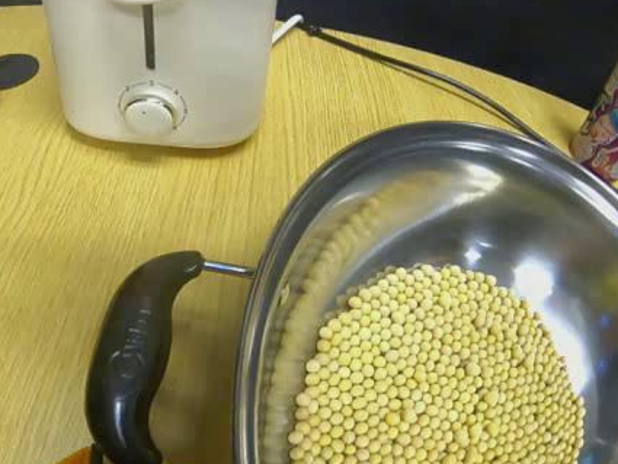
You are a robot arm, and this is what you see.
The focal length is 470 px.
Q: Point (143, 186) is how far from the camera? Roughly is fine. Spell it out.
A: Twenty-three centimetres
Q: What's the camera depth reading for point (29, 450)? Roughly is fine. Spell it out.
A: Thirteen centimetres
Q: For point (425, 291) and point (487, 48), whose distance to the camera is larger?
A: Point (487, 48)
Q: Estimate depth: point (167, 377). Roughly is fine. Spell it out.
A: Seventeen centimetres
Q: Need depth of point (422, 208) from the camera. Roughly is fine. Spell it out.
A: Twenty-two centimetres
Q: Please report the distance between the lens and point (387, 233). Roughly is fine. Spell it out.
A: Twenty-one centimetres
